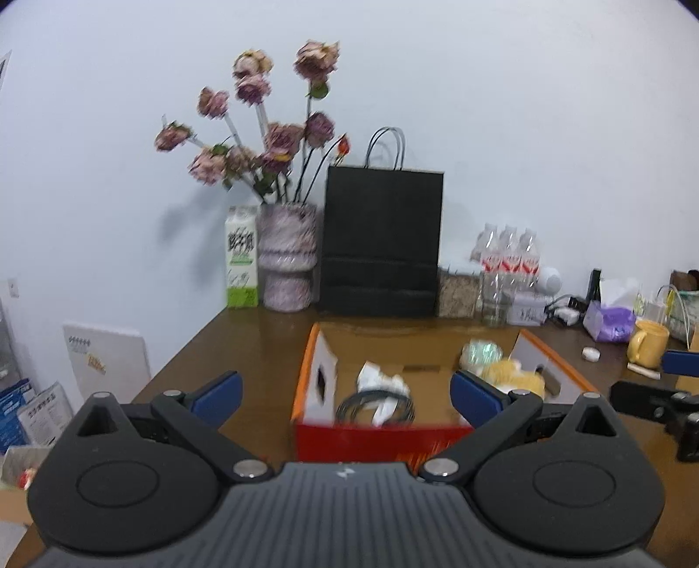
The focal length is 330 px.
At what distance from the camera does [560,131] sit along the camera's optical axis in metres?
0.683

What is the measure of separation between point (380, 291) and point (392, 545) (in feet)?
2.174

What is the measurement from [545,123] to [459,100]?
0.262 metres

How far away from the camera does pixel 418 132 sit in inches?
27.93

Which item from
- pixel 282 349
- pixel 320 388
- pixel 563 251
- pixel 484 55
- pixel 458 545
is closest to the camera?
pixel 458 545

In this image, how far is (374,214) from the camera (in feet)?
2.187

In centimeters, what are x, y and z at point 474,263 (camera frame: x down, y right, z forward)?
(-7.0, 30.9, 74.7)

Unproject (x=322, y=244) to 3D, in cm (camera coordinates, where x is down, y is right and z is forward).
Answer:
(-10.3, -5.1, 68.2)

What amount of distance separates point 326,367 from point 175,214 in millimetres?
640

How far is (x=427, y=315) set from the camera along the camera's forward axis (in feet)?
2.319

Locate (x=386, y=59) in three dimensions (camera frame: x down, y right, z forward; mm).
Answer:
(-582, 100, 658)

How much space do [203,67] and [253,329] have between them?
0.710 meters

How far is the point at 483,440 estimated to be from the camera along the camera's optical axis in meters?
0.069

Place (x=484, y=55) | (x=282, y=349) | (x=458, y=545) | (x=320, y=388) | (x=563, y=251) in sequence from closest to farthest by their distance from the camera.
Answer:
(x=458, y=545) → (x=320, y=388) → (x=282, y=349) → (x=484, y=55) → (x=563, y=251)

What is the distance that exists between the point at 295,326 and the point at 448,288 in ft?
1.115

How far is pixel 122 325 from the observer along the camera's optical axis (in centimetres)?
86.1

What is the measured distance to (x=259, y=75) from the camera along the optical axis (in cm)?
47.1

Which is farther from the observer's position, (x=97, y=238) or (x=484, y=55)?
(x=97, y=238)

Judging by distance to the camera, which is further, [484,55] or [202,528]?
[484,55]

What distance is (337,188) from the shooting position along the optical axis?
0.657m

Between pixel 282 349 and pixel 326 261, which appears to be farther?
pixel 326 261

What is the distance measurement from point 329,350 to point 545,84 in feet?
2.959

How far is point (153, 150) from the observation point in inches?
28.51
